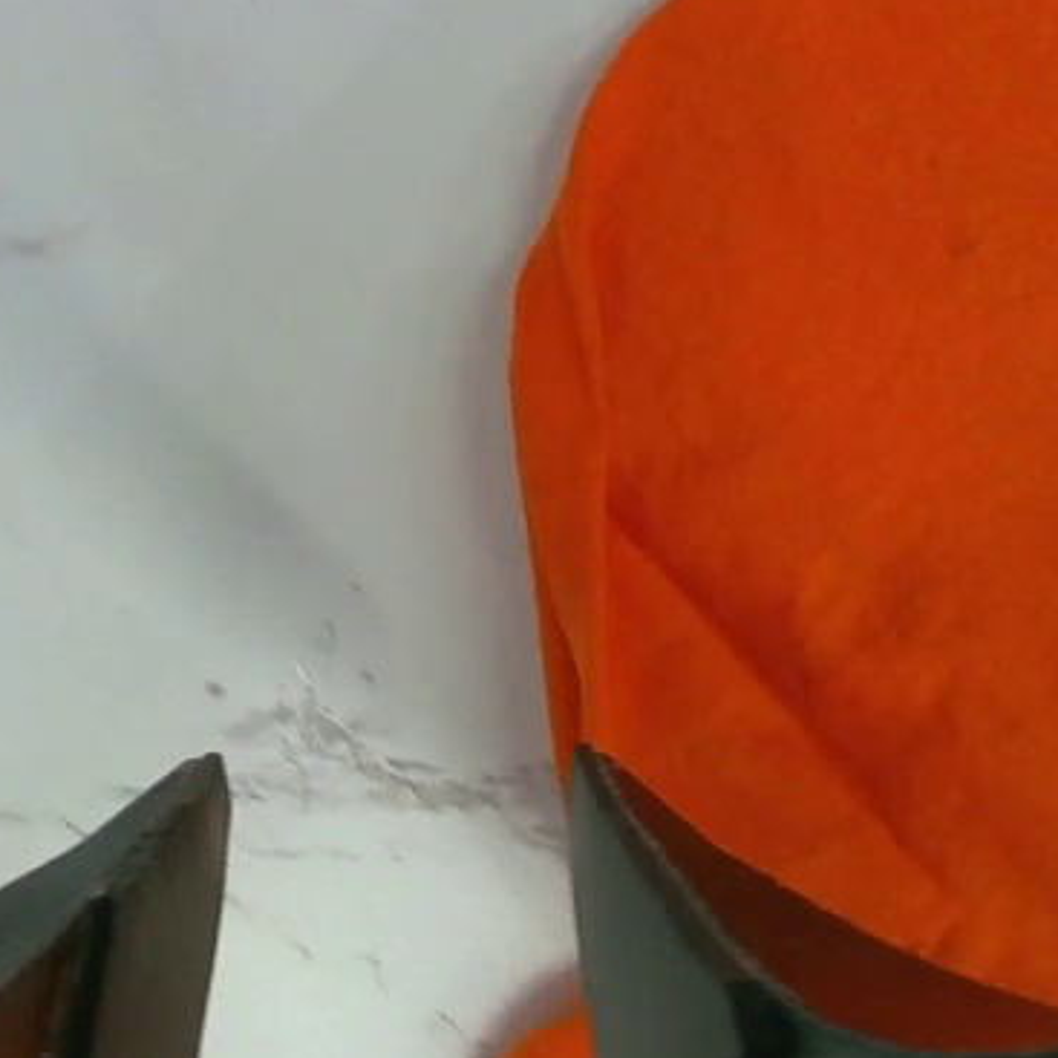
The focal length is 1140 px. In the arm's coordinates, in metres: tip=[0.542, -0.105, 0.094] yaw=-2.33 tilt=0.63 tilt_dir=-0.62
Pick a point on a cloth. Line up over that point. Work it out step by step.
Cloth: at (912, 361)
Going straight down, the gripper lands at: (435, 634)
Error right in the picture ≈ 0.084 m
Error up in the picture ≈ 0.052 m
Picture right, in the arm's axes = (cos(yaw), sin(yaw)) = (cos(-2.33), sin(-2.33)) = (-0.688, -0.725)
Picture up, in the arm's axes = (-sin(yaw), cos(yaw)) = (0.725, -0.688)
Move = error right · picture right + error up · picture up = 0.084 · (-0.688, -0.725) + 0.052 · (0.725, -0.688) = (-0.020, -0.097) m
New position = tip + move = (0.542, -0.105) + (-0.020, -0.097) = (0.522, -0.202) m
Length of the move = √((-0.020)² + (-0.097)²) = 0.099 m
Lined up to begin with (within 0.02 m)? 0.099 ≥ 0.02, so no
